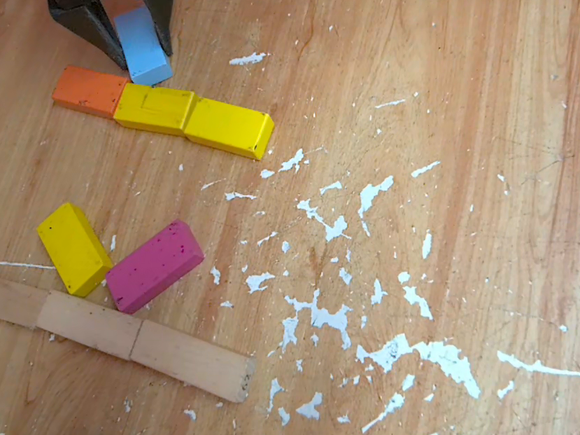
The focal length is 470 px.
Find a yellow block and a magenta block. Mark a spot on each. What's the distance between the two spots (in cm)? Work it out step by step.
Yellow block: pixel (82, 262), depth ≈ 32.0 cm
Magenta block: pixel (166, 256), depth ≈ 30.7 cm
Gap in the image plane ≈ 6.2 cm
Depth gap = 32.0 - 30.7 = 1.3 cm
Straight-line distance = sqrt(gap in the image plane^2 + depth gap^2) = sqrt(6.2^2 + 1.3^2) = 6.3 cm
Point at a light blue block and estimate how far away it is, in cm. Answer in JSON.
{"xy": [147, 64], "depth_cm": 35.4}
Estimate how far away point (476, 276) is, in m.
0.277
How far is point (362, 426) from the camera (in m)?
0.266
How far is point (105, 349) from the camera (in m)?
0.298
